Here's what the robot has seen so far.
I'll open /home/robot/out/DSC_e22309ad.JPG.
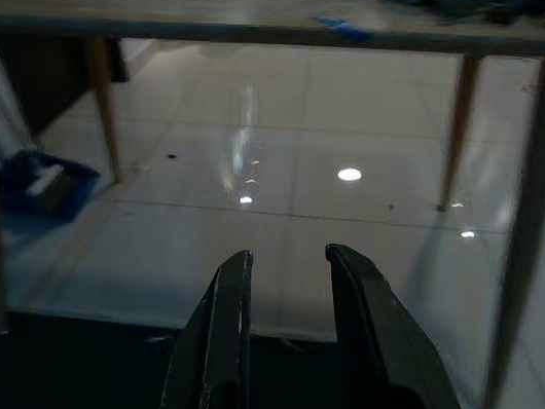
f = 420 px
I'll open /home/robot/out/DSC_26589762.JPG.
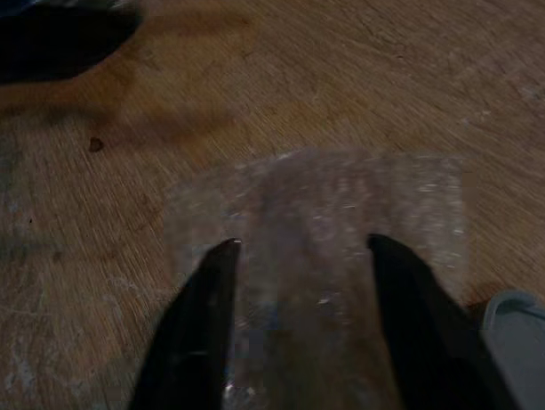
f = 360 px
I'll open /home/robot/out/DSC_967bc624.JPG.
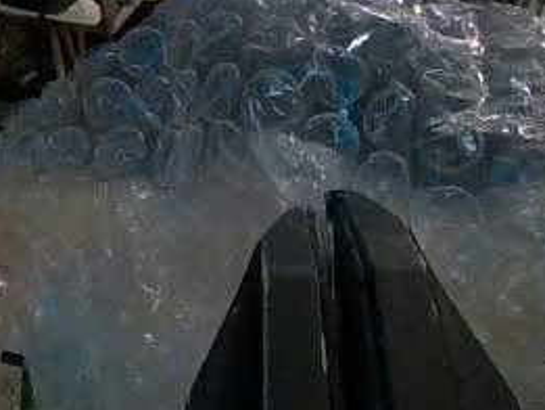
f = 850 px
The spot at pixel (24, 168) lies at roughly 0.147m from the camera.
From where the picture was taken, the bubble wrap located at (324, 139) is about 0.134m away.
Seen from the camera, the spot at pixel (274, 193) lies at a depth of 0.130m.
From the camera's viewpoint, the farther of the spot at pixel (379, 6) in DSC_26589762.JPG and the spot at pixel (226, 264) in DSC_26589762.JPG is the spot at pixel (379, 6) in DSC_26589762.JPG.
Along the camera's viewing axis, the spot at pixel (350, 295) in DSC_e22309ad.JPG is 0.088m out.
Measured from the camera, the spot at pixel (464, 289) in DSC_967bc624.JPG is 0.126m away.
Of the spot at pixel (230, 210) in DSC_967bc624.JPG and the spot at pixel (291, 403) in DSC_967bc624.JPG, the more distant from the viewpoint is the spot at pixel (230, 210) in DSC_967bc624.JPG.
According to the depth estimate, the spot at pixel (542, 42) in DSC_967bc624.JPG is 0.153m from the camera.
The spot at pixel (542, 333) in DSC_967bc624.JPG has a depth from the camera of 0.127m.
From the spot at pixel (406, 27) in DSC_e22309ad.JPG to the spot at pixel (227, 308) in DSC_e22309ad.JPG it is 0.414m.
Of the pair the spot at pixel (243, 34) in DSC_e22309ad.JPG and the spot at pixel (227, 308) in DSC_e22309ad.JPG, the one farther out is the spot at pixel (243, 34) in DSC_e22309ad.JPG.
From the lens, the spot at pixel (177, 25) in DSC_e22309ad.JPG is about 0.431m away.
